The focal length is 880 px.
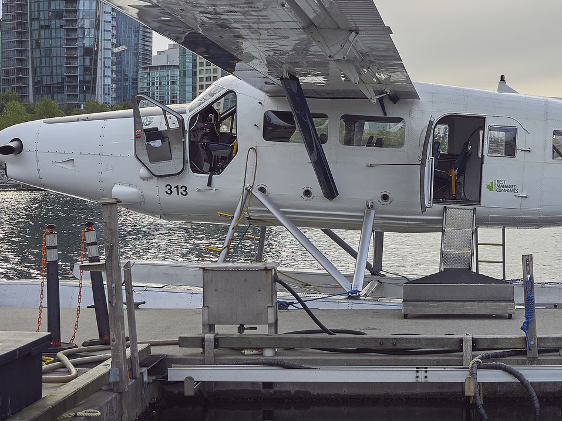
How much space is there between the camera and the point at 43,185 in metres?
10.8

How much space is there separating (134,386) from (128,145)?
159 inches

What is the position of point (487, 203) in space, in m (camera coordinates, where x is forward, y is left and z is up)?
(9.48, -2.27, 0.08)

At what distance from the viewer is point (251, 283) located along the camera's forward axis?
7.36 m

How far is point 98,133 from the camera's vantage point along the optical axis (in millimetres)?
10479

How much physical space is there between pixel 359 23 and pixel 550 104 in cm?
301

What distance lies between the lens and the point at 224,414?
7.97m

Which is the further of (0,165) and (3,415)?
(0,165)

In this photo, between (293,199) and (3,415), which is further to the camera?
(293,199)

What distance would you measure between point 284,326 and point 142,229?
89.5 feet

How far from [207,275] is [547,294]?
444cm

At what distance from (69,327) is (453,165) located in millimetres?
4350

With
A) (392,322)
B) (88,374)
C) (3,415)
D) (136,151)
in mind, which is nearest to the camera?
(3,415)

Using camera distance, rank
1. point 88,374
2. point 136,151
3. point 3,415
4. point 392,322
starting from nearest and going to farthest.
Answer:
point 3,415
point 88,374
point 392,322
point 136,151

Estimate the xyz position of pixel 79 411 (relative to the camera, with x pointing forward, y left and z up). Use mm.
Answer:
(6213, 1290, -1331)

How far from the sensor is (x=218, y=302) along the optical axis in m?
7.44

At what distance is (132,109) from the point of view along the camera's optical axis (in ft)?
33.7

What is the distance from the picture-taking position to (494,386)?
25.6 ft

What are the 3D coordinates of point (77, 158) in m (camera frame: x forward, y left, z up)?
(10.52, 2.22, 0.60)

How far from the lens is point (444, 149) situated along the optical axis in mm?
9636

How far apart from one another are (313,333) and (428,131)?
3.15 metres

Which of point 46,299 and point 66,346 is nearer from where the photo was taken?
point 66,346

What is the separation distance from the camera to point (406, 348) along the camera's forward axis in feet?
22.9
